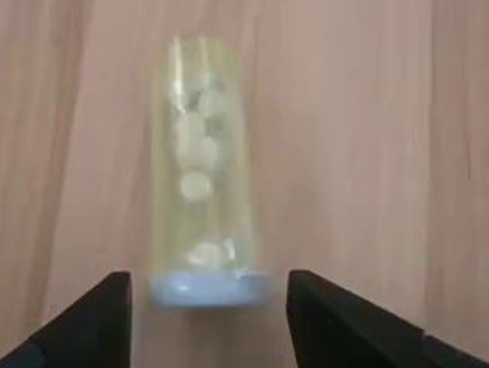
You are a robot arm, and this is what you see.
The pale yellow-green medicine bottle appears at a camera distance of 11.3 centimeters.
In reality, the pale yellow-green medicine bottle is 2.5 centimeters wide.
